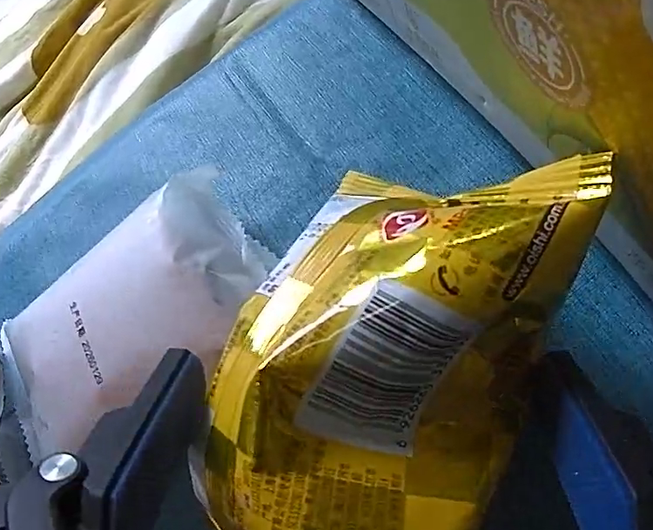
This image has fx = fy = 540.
camera range to the spot at pixel [150, 224] (cm):
14.3
camera range to the white packet near [137, 304] (cm):
13.7
camera range to the blue cloth near [274, 87] (cm):
19.4
camera range to the yellow foil snack bag near [389, 410] (cm):
9.0
camera range to the spot at pixel [233, 77] (cm):
20.3
camera range to the spot at pixel [242, 429] (cm):
9.2
